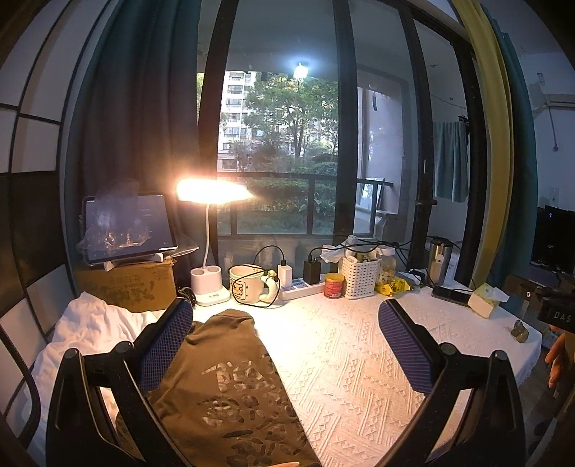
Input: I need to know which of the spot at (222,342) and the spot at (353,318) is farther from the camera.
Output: the spot at (353,318)
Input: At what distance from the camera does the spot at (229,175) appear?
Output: 64.3 cm
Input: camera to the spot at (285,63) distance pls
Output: 58.6 cm
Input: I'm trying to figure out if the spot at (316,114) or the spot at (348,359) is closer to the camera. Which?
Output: the spot at (348,359)
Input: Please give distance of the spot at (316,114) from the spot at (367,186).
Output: 31.0 cm
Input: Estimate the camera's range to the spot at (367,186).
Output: 74.1 cm
